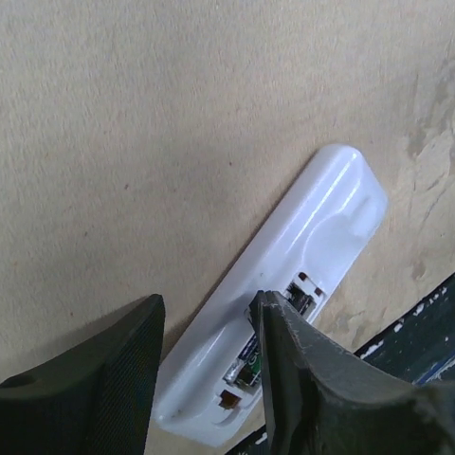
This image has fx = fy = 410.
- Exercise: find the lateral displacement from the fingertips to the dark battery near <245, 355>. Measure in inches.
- 0.4 in right
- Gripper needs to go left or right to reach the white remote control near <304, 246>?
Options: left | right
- right
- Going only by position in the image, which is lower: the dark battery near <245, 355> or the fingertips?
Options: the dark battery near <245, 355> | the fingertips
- the dark battery near <245, 355>
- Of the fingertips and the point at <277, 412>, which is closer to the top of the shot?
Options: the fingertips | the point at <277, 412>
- the fingertips
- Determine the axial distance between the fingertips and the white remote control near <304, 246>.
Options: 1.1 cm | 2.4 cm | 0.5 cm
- 2.4 cm
